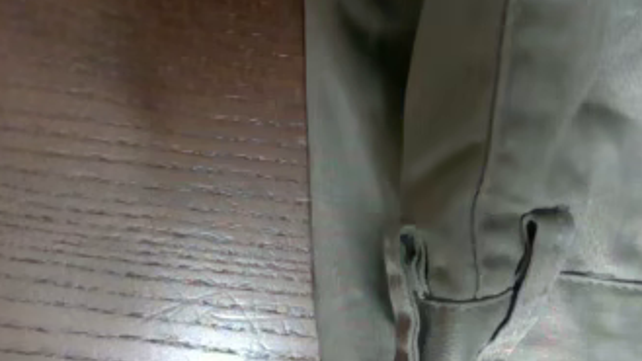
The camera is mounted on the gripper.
<question>Say which is more distant from the camera: point (135, 342) or point (490, 147).</question>
<answer>point (135, 342)</answer>
<question>I want to know how far point (617, 162) is from the camera. Measure in inches. Digits only.</question>
<answer>5.9</answer>
<question>please estimate depth for point (38, 36)
Measure in inches. Digits only.</question>
<answer>5.5</answer>
